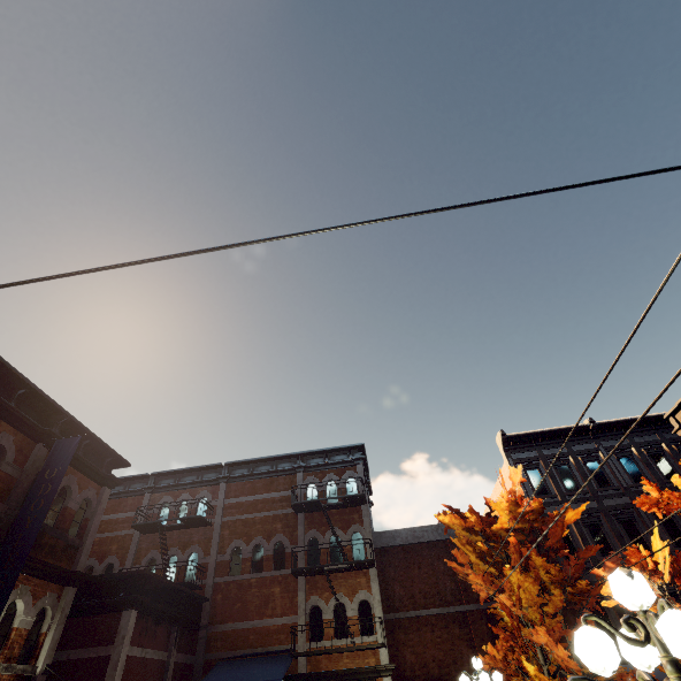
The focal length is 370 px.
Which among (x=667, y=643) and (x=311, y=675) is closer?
(x=667, y=643)

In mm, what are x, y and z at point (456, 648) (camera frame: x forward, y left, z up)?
(15316, -4712, -12649)

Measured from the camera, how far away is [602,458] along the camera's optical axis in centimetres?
2074

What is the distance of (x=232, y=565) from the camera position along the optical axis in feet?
53.6

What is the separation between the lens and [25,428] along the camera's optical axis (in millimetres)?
9626

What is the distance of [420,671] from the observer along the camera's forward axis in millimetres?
14964

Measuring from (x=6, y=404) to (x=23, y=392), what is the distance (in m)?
0.57

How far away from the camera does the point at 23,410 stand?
31.8ft

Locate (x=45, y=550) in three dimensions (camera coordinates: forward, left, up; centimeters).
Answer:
(973, 793, -565)

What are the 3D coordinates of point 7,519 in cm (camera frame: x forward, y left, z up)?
(870, 802, -432)

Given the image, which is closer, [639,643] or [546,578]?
[639,643]

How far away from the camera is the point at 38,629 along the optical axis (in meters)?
9.40

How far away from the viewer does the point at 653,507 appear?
12.2 meters

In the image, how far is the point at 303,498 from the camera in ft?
57.9

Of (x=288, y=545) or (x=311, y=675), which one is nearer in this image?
(x=311, y=675)

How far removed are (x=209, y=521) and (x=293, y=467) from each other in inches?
182

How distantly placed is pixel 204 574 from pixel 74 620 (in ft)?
18.4

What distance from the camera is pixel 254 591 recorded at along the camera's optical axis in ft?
50.5

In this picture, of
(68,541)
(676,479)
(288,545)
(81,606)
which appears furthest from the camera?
(288,545)

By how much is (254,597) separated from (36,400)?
11497 mm

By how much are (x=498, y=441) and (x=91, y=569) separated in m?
22.1

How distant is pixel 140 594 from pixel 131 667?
5.95 feet

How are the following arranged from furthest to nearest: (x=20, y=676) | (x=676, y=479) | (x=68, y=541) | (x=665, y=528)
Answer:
(x=665, y=528)
(x=676, y=479)
(x=68, y=541)
(x=20, y=676)
